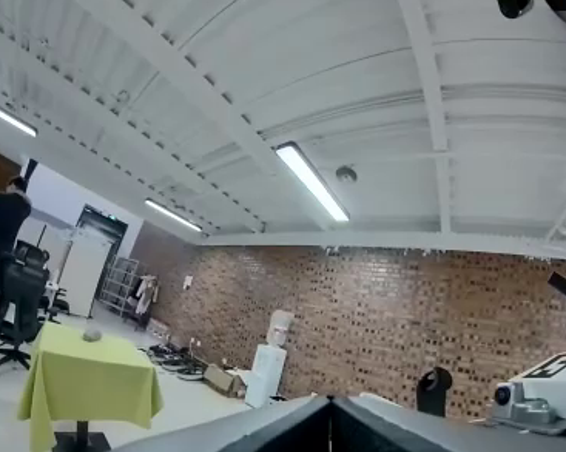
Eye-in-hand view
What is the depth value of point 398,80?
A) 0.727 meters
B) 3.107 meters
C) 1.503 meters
C)
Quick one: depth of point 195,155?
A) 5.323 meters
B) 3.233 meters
B)
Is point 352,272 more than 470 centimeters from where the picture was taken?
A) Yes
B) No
B)
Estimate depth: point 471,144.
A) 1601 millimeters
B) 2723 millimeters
A)
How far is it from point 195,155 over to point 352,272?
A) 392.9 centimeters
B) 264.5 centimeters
B)
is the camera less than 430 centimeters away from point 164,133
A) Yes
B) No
A)
